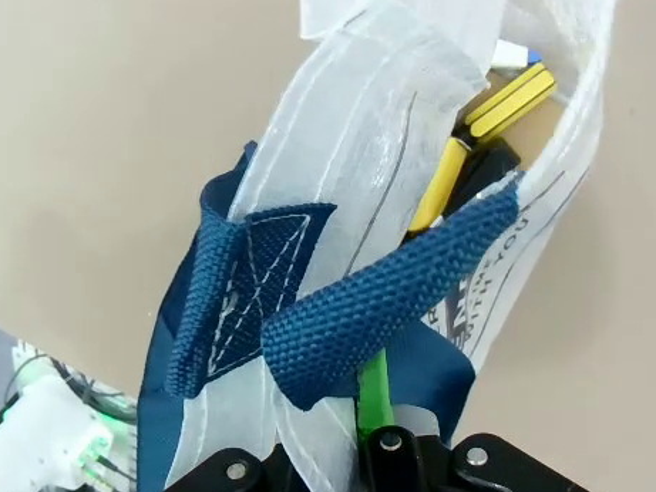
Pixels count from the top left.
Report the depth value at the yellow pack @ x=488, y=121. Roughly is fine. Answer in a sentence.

The camera sees the yellow pack @ x=488, y=121 at a depth of 311 millimeters.

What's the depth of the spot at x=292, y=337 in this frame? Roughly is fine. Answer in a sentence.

The camera depth at the spot at x=292, y=337 is 95 millimeters.

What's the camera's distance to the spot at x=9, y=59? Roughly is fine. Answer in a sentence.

The spot at x=9, y=59 is at a depth of 396 millimeters.

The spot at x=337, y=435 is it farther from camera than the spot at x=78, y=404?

no

